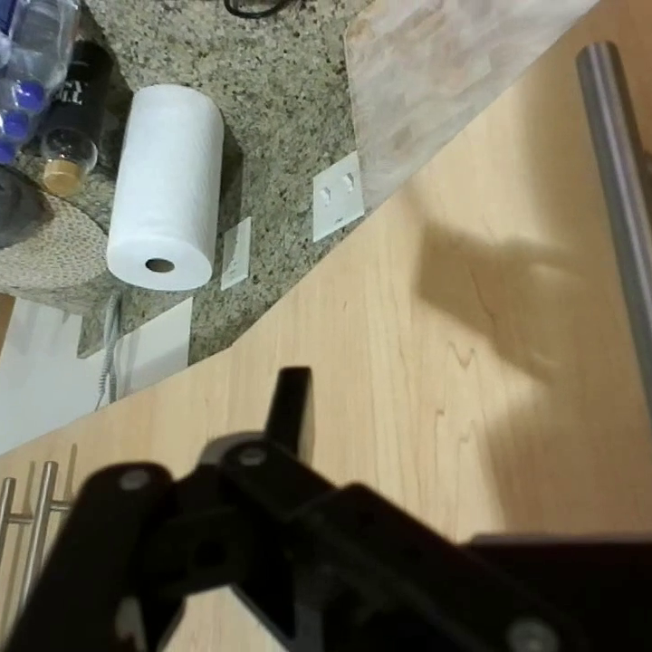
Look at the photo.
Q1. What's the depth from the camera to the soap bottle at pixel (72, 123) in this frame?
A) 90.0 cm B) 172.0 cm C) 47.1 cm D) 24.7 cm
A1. A

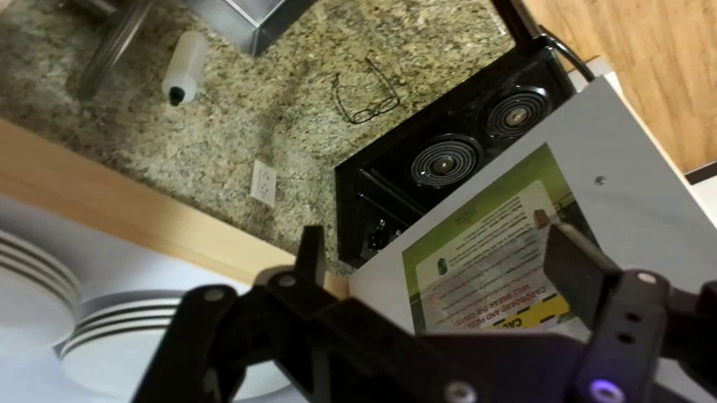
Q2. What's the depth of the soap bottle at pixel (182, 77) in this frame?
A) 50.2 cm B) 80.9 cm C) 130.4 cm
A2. B

